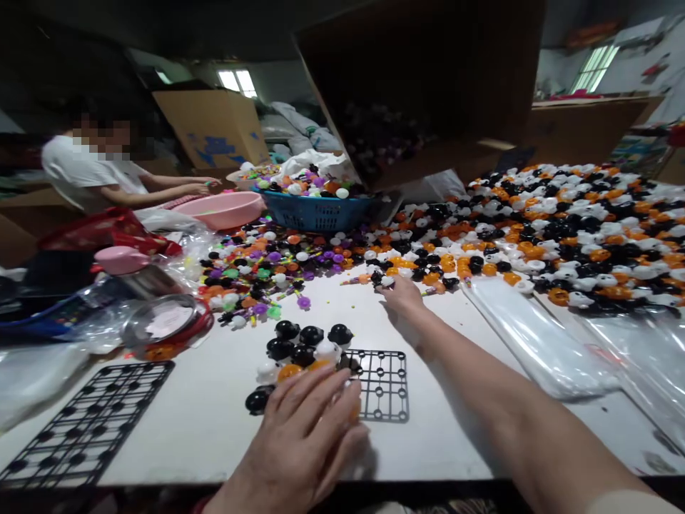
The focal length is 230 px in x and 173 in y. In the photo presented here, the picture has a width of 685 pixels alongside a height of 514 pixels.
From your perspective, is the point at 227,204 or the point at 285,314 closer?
the point at 285,314

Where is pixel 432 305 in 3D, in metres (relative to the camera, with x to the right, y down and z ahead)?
(0.221, 0.156, 0.529)

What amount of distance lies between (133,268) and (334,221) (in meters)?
0.464

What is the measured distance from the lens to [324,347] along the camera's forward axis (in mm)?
333

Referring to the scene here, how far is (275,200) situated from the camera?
0.664 meters

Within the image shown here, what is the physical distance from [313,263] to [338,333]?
0.336 m

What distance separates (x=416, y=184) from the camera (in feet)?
2.671

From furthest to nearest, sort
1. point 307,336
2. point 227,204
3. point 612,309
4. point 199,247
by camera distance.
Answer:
point 227,204 > point 199,247 > point 612,309 > point 307,336

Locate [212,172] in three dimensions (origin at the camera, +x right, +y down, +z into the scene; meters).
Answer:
(-1.010, -0.889, 1.934)

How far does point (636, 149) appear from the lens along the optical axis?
4.977 ft

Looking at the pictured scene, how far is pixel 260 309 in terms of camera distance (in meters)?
0.530

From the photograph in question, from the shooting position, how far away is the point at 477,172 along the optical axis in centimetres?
96.2

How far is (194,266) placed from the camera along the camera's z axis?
733 millimetres

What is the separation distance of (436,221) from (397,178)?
25.3 centimetres

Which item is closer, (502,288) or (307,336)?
(307,336)

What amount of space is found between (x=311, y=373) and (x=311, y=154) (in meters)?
1.414

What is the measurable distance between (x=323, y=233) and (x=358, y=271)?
194 millimetres

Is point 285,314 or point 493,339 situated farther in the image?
point 285,314

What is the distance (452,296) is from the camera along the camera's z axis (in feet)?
1.744

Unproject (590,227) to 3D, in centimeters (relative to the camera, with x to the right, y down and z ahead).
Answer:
(71.9, -11.3, 57.3)

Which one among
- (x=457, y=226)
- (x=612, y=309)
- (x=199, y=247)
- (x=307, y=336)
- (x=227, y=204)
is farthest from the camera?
(x=227, y=204)

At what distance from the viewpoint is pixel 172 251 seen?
71.8 cm

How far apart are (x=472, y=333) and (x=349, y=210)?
19.97 inches
